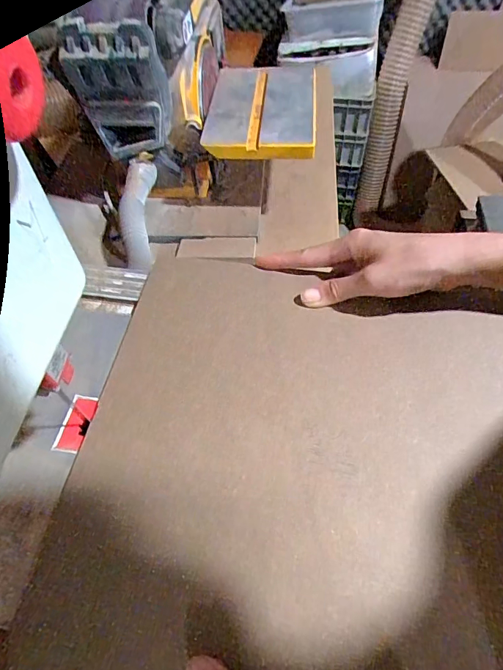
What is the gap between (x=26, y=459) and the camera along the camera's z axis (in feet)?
0.956

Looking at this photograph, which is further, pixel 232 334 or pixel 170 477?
pixel 232 334

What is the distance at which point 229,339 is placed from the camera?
34.4 cm

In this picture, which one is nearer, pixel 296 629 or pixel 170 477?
pixel 296 629

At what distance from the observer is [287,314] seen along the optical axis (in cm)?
35.4

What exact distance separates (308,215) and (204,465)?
0.535m

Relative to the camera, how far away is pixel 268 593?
9.44 inches

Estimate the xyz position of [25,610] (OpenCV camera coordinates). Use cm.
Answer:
(-13.1, 15.9, 24.1)

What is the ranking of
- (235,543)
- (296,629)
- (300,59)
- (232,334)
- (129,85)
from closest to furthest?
(296,629) < (235,543) < (232,334) < (129,85) < (300,59)

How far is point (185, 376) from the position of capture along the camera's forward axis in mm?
322

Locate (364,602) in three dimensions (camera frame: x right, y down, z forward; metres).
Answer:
(0.064, 0.151, 0.237)

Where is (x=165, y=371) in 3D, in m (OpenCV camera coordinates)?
(-0.067, 0.028, 0.325)

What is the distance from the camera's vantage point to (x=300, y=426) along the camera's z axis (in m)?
0.297

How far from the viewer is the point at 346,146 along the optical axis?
1707mm

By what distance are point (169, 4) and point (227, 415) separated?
515mm

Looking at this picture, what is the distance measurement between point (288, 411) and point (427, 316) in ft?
0.484

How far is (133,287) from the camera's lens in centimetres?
37.9

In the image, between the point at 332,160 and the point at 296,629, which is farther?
the point at 332,160

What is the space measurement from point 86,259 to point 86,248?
0.058 feet

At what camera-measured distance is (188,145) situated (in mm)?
626

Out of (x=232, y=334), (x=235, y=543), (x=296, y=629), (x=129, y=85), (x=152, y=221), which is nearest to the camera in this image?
(x=296, y=629)

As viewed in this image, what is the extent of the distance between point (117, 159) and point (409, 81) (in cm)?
148.6

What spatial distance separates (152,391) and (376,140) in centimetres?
176.1
